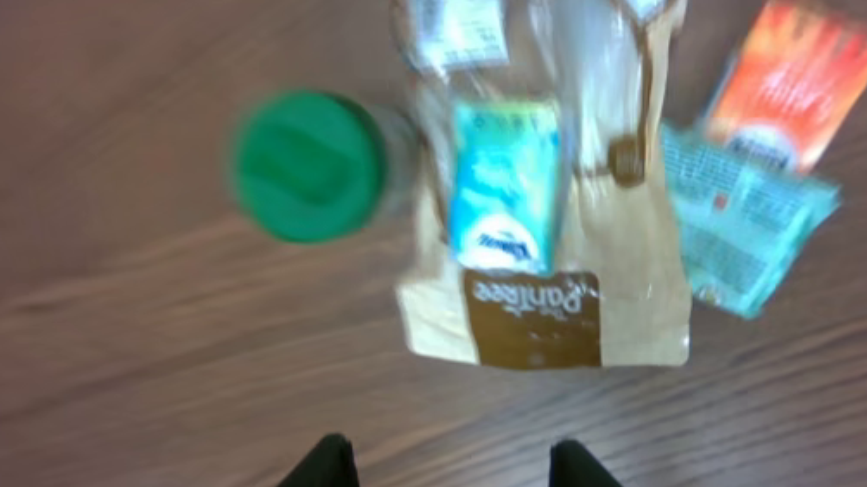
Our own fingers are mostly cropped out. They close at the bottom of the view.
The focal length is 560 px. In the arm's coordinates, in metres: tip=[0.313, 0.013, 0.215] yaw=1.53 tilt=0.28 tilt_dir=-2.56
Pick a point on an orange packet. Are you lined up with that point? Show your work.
Orange packet: pixel (800, 73)
Where the gripper would land: (529, 267)
Offset right in the picture ≈ 0.112 m
Offset up in the picture ≈ 0.085 m
Picture right, in the arm's axes = (cos(yaw), sin(yaw)) = (cos(1.53), sin(1.53)) = (0.041, 0.999)
Picture up, in the arm's axes = (-sin(yaw), cos(yaw)) = (-0.999, 0.041)
Move = offset right * picture right + offset up * picture up = 0.112 * (0.041, 0.999) + 0.085 * (-0.999, 0.041) = (-0.080, 0.115) m
New position = tip + move = (0.313, 0.013) + (-0.080, 0.115) = (0.233, 0.128) m
Distance to move = sqrt((-0.080)^2 + 0.115^2) = 0.140 m
Lined up (within 0.02 m)? 0.140 >= 0.02, so no
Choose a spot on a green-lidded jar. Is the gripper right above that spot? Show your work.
Green-lidded jar: pixel (327, 149)
Where the gripper would land: (529, 267)
Offset right in the picture ≈ -0.085 m
Offset up in the picture ≈ 0.052 m
Picture right, in the arm's axes = (cos(yaw), sin(yaw)) = (cos(1.53), sin(1.53)) = (0.041, 0.999)
Picture up, in the arm's axes = (-sin(yaw), cos(yaw)) = (-0.999, 0.041)
Move = offset right * picture right + offset up * picture up = -0.085 * (0.041, 0.999) + 0.052 * (-0.999, 0.041) = (-0.055, -0.083) m
New position = tip + move = (0.313, 0.013) + (-0.055, -0.083) = (0.258, -0.070) m
Distance to move = sqrt((-0.055)^2 + (-0.083)^2) = 0.100 m
Lined up (within 0.02 m)? 0.100 >= 0.02, so no
